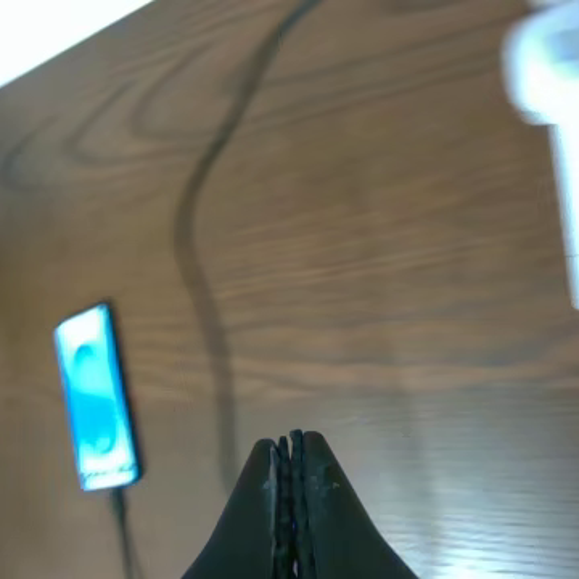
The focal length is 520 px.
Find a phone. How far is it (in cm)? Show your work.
Position in the image: (86, 332)
Opposite edges: (81, 313), (111, 486)
Size in pixels = sqrt((111 - 81)^2 + (486 - 313)^2) = 176 px
Real size: about 15.6 cm
Depth = focal length * real size / size in pixels = 520 * 15.6 / 176 = 46.1 cm
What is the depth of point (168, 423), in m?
0.429
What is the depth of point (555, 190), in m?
0.288
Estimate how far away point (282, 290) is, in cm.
37.7
